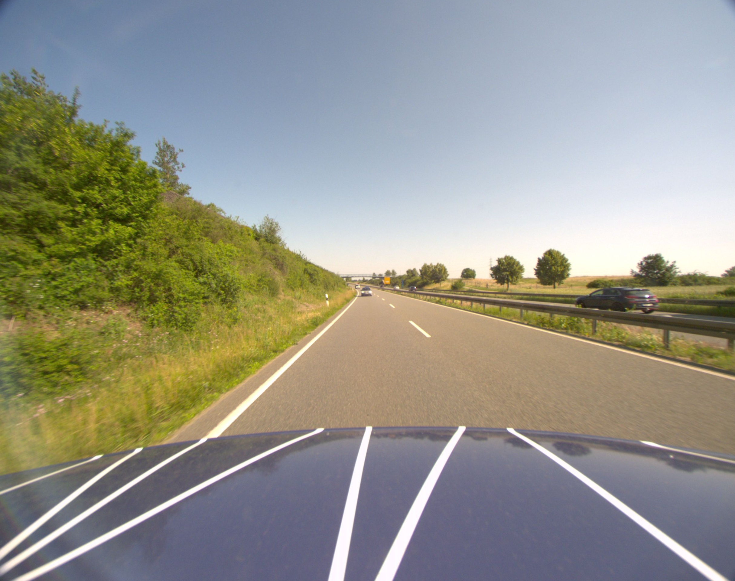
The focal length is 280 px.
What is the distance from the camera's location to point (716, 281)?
2329 inches

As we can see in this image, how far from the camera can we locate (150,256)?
777 cm

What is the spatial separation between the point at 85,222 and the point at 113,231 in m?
0.63

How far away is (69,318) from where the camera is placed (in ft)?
19.9

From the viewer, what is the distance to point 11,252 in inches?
203

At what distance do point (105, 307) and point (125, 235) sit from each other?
1.89 metres

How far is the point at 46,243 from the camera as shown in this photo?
6.11 m

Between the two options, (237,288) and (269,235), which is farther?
(269,235)

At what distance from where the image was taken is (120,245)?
7.32 m

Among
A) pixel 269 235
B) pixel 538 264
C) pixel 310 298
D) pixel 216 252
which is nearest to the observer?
pixel 216 252

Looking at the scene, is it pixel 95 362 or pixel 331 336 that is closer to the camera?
pixel 95 362

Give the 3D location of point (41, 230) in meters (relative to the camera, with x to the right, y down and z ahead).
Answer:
(-7.02, -1.29, 5.98)

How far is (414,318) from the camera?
14.2 meters

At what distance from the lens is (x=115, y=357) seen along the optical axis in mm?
5443

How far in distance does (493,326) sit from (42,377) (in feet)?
39.2

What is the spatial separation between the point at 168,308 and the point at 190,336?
1.65 m

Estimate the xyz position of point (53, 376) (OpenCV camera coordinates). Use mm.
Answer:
(-4652, 1266, 4123)

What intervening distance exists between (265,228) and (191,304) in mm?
25819

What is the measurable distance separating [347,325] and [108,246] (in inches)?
324

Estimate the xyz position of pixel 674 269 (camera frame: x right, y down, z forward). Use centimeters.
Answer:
(6443, -444, 5710)

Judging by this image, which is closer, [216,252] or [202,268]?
[202,268]

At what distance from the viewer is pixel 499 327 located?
10.7 m

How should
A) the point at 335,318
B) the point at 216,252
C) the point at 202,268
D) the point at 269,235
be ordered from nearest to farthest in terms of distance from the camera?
the point at 202,268 < the point at 216,252 < the point at 335,318 < the point at 269,235
